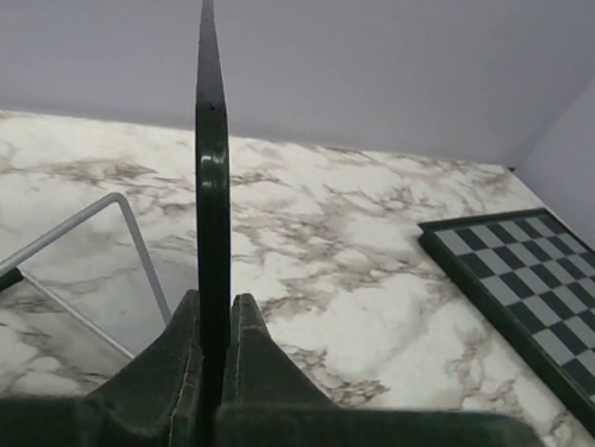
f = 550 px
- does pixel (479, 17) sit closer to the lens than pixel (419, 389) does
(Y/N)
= N
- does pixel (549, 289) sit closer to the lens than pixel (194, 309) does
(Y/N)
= N
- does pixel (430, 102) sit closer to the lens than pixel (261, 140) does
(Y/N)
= N
